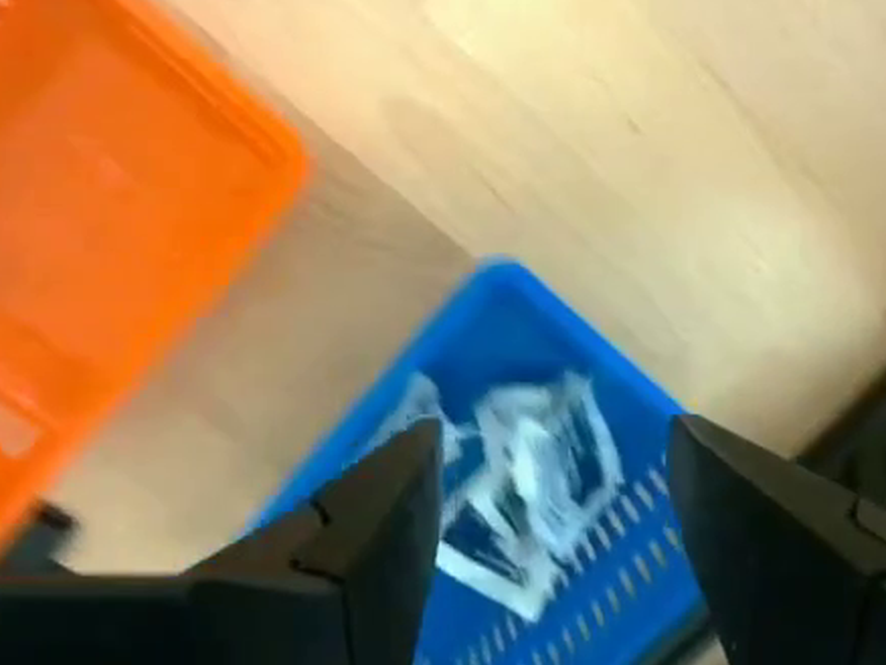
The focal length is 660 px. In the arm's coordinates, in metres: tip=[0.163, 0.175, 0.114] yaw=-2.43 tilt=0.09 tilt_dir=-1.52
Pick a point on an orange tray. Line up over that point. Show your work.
Orange tray: at (71, 172)
Where the gripper would land: (501, 284)
Offset right in the picture ~ -0.137 m
Offset up in the picture ~ 0.037 m
Picture right, in the arm's axes = (cos(yaw), sin(yaw)) = (cos(-2.43), sin(-2.43)) = (-0.757, -0.653)
Picture up, in the arm's axes = (-sin(yaw), cos(yaw)) = (0.653, -0.757)
Move = offset right * picture right + offset up * picture up = -0.137 * (-0.757, -0.653) + 0.037 * (0.653, -0.757) = (0.128, 0.061) m
New position = tip + move = (0.163, 0.175) + (0.128, 0.061) = (0.291, 0.236) m
Length of the move = sqrt(0.128**2 + 0.061**2) = 0.142 m
Lined up to begin with (within 0.02 m)? 0.142 >= 0.02, so no
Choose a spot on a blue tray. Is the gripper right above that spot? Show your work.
Blue tray: at (502, 336)
Where the gripper would land: (501, 284)
Offset right in the picture ~ 0.001 m
Offset up in the picture ~ -0.018 m
Picture right, in the arm's axes = (cos(yaw), sin(yaw)) = (cos(-2.43), sin(-2.43)) = (-0.757, -0.653)
Picture up, in the arm's axes = (-sin(yaw), cos(yaw)) = (0.653, -0.757)
Move = offset right * picture right + offset up * picture up = 0.001 * (-0.757, -0.653) + (-0.018) * (0.653, -0.757) = (-0.013, 0.013) m
New position = tip + move = (0.163, 0.175) + (-0.013, 0.013) = (0.150, 0.188) m
Length of the move = sqrt((-0.013)**2 + 0.013**2) = 0.018 m
Lined up (within 0.02 m)? 0.018 < 0.02, so yes
